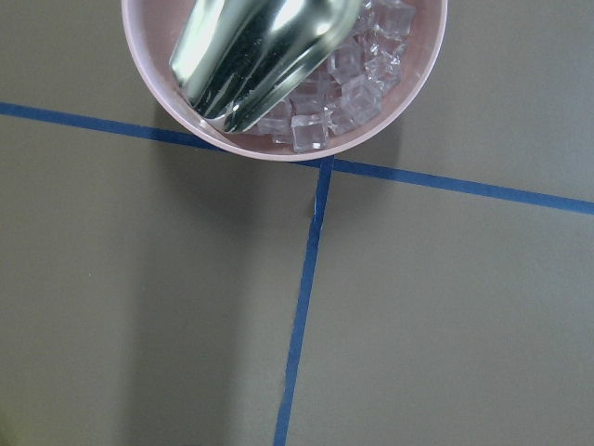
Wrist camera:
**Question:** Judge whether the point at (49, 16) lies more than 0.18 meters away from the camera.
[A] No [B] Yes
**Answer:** B

